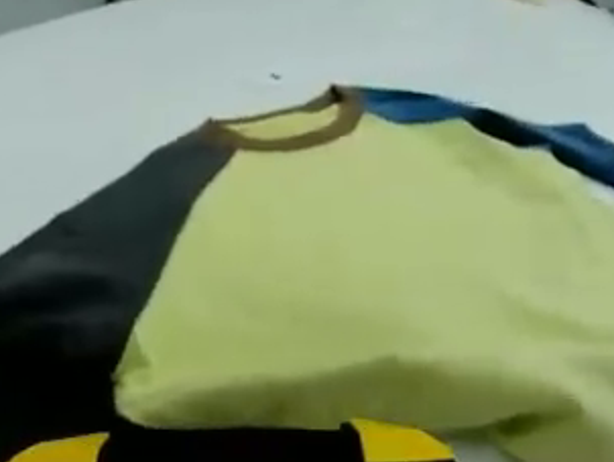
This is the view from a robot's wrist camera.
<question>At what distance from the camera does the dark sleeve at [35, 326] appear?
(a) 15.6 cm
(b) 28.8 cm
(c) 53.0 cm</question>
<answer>a</answer>
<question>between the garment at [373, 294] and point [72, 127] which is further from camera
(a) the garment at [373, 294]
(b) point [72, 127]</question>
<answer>b</answer>
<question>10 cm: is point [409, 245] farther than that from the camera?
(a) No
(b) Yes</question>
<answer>b</answer>
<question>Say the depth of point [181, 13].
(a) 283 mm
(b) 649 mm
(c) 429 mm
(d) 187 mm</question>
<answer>b</answer>
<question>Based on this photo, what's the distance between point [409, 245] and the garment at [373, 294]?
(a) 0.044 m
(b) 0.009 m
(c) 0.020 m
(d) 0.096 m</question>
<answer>a</answer>
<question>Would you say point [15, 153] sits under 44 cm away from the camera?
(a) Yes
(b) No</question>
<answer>a</answer>
